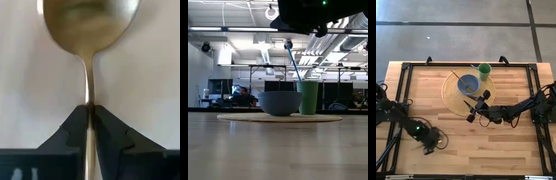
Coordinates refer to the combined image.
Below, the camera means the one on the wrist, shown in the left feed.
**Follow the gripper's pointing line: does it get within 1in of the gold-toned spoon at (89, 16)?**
nope

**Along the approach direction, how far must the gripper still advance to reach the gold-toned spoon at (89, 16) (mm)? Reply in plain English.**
For the fingertips to be even with the gold-toned spoon at (89, 16), the arm must advance 6mm.

